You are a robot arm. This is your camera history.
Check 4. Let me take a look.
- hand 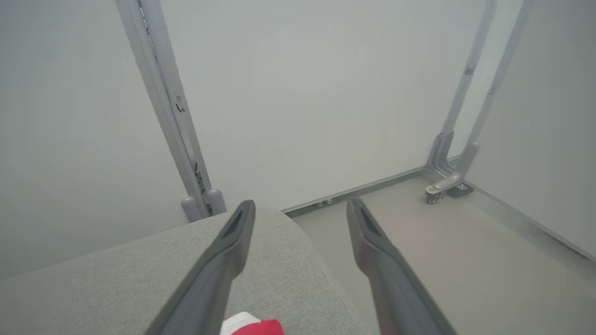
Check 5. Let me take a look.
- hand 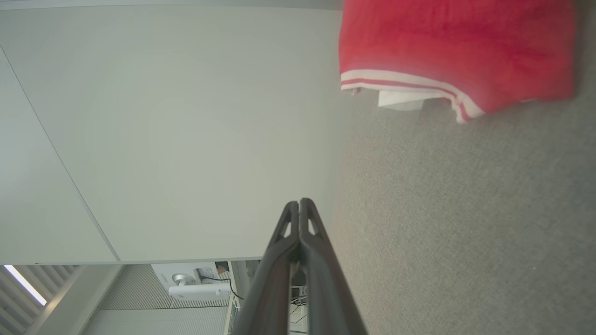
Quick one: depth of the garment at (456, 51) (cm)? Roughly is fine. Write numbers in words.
Twelve centimetres
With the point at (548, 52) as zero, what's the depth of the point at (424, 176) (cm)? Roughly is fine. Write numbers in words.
Nine centimetres
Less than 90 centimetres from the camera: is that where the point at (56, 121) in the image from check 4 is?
Yes
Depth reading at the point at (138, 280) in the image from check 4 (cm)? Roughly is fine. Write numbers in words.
Twenty-nine centimetres
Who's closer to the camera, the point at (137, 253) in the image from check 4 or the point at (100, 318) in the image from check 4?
The point at (100, 318) in the image from check 4
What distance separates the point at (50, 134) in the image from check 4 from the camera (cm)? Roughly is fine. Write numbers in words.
Forty-two centimetres
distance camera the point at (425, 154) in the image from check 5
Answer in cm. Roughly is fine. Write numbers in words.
Eighteen centimetres
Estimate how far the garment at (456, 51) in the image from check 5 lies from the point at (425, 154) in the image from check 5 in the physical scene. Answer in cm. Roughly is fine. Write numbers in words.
Eight centimetres
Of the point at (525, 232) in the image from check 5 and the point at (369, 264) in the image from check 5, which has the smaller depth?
The point at (525, 232) in the image from check 5
